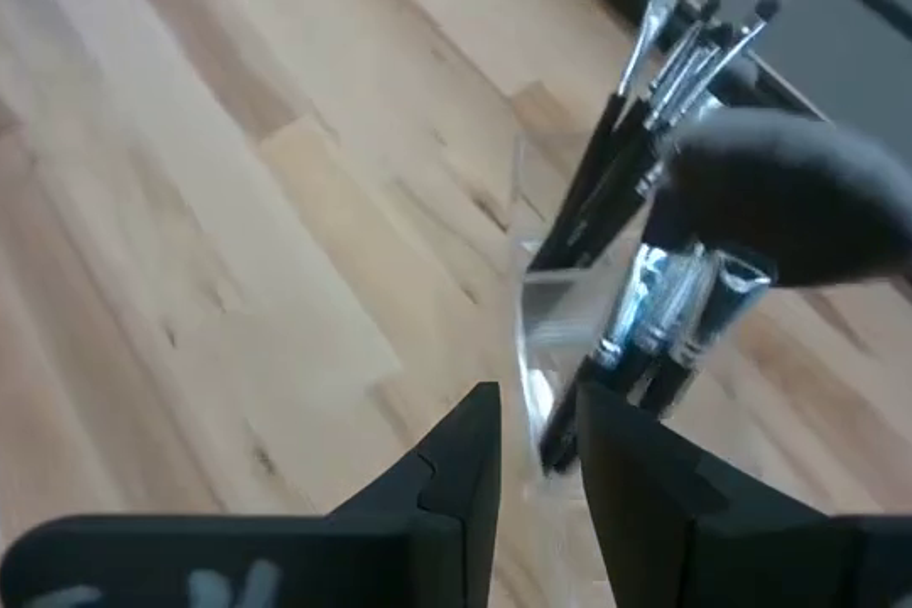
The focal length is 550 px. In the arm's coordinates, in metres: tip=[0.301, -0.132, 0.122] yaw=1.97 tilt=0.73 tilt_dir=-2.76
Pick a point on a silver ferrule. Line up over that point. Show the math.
Silver ferrule: pixel (745, 276)
Going straight down, the gripper lands at: (504, 466)
Error right in the image ≈ 0.066 m
Error up in the image ≈ 0.045 m
Image right, in the arm's axes = (cos(yaw), sin(yaw)) = (cos(1.97), sin(1.97)) = (-0.389, 0.921)
Image up, in the arm's axes = (-sin(yaw), cos(yaw)) = (-0.921, -0.389)
Move = error right × image right + error up × image up = 0.066 × (-0.389, 0.921) + 0.045 × (-0.921, -0.389) = (-0.067, 0.043) m
Goal = tip + move = (0.301, -0.132) + (-0.067, 0.043) = (0.234, -0.089) m
Distance to move = √((-0.067)² + 0.043²) = 0.080 m
Lined up before moving (within 0.02 m)? 0.080 ≥ 0.02, so no
